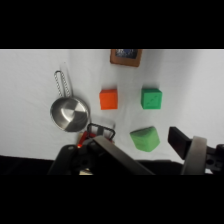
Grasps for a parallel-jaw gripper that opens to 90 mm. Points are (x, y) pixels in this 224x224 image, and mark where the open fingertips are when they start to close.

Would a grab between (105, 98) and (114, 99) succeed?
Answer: No

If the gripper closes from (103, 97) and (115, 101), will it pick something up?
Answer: No

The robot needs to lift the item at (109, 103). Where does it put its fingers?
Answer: [[98, 99], [120, 98]]

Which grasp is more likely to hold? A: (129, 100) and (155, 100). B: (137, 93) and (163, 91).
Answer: B

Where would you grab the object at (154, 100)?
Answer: [[138, 97], [162, 100]]

